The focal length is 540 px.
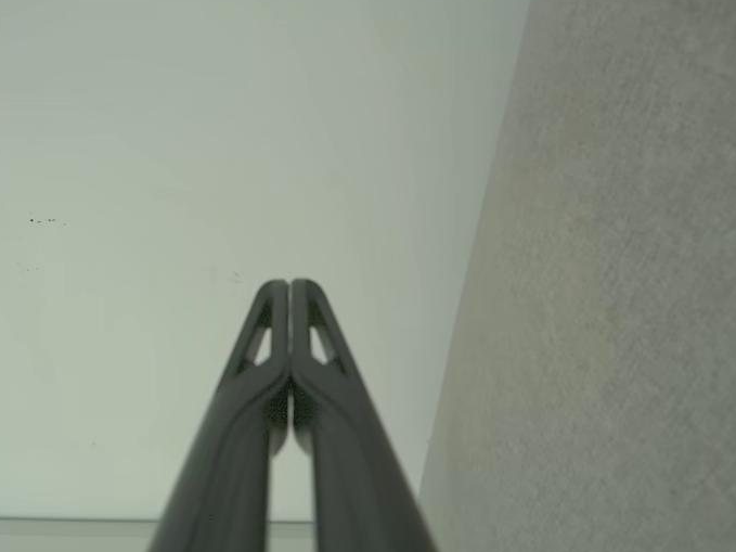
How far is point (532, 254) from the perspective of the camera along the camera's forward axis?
333 mm

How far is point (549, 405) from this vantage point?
30.7 centimetres

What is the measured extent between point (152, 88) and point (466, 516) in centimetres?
52.9

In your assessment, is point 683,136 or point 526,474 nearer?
point 683,136

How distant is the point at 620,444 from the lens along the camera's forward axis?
244 millimetres

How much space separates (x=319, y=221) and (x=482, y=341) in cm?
31.6

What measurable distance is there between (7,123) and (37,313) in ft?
0.85

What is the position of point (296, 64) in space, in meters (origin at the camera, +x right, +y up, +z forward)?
(-0.077, 0.229, 0.564)

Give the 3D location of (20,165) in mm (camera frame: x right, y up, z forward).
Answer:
(-408, 131, 566)

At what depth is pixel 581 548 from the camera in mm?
275

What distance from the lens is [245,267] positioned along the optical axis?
690 mm

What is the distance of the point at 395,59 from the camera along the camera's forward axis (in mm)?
570

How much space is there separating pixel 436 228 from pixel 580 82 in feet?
1.38

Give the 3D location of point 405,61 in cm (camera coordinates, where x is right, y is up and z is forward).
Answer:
(4.0, 23.0, 57.3)

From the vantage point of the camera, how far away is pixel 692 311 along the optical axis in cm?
20.4

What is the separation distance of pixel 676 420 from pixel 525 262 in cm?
14.7

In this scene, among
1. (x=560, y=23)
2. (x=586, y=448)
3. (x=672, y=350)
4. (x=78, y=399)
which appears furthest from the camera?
(x=78, y=399)

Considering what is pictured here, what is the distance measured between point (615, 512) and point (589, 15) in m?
0.23

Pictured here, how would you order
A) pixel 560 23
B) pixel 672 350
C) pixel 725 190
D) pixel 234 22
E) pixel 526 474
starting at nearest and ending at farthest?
1. pixel 725 190
2. pixel 672 350
3. pixel 560 23
4. pixel 526 474
5. pixel 234 22

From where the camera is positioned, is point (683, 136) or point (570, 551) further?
point (570, 551)

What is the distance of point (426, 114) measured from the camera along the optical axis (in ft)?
2.00

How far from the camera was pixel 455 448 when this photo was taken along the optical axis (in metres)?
0.48
